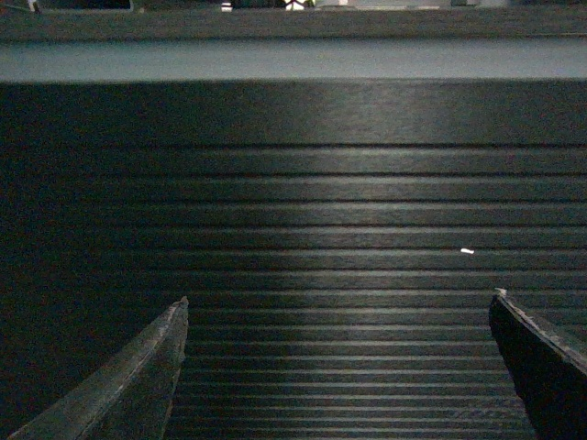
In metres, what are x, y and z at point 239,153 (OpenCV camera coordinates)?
(-0.045, -0.055, 0.272)

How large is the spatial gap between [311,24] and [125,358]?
232 millimetres

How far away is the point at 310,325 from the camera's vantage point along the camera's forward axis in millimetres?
355

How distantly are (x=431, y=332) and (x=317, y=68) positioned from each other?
0.862 feet

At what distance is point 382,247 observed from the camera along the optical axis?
0.309m

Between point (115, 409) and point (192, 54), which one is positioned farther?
point (192, 54)

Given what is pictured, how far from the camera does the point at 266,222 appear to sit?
29.9cm

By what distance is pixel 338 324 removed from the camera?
0.355 meters

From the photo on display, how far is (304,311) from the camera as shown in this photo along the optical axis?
1.124 feet

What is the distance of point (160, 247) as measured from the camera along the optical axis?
0.311m

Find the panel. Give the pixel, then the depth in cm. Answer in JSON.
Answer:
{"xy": [366, 229], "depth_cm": 30.2}

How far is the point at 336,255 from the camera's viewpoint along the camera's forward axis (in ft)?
1.028

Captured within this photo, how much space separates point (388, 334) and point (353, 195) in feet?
0.510

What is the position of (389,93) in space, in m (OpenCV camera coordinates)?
(0.059, -0.090, 0.248)

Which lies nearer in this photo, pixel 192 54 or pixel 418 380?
pixel 192 54

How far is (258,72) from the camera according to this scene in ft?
0.810

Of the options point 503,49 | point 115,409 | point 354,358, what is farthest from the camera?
point 354,358

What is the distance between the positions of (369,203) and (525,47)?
0.145 meters
